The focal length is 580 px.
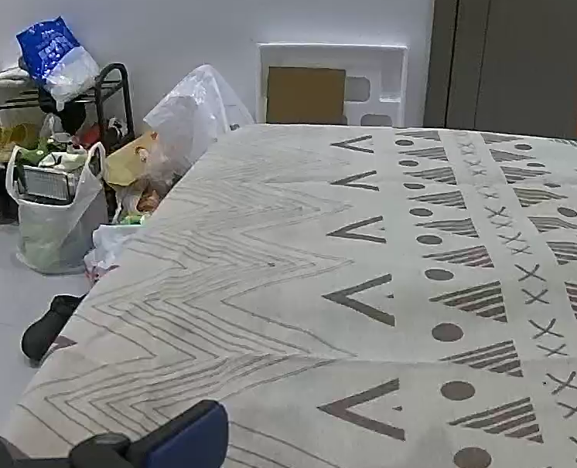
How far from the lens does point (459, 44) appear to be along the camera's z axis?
5.365 ft

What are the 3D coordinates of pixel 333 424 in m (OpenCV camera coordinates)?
(0.020, 0.093, 0.272)

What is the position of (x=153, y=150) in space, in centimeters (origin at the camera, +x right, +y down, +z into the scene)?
(-42.5, -25.9, 174.9)

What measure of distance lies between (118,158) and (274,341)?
153.9 cm

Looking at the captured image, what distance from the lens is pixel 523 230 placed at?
16.15 inches

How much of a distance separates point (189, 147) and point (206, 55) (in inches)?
12.86

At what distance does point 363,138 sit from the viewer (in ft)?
1.89

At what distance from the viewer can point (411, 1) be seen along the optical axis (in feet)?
5.25

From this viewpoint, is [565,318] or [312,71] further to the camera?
[312,71]

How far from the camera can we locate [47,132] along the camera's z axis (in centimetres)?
179.1

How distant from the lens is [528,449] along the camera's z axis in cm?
24.8

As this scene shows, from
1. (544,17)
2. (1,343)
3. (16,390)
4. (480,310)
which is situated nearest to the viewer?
(480,310)

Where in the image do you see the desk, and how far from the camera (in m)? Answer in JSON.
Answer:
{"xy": [295, 295], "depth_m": 0.356}

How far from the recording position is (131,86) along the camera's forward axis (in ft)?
6.13

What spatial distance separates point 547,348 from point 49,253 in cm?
162.6

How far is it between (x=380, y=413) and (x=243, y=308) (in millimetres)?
112

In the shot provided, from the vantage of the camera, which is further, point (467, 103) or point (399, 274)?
point (467, 103)

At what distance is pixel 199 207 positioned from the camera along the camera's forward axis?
464mm
